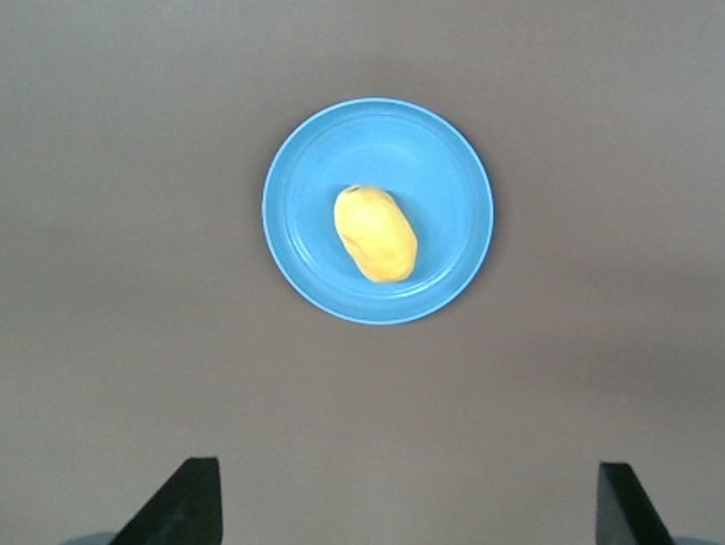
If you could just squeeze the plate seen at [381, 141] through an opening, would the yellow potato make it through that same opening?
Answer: Yes.
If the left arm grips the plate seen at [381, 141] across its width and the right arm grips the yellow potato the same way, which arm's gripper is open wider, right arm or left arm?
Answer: Left arm.
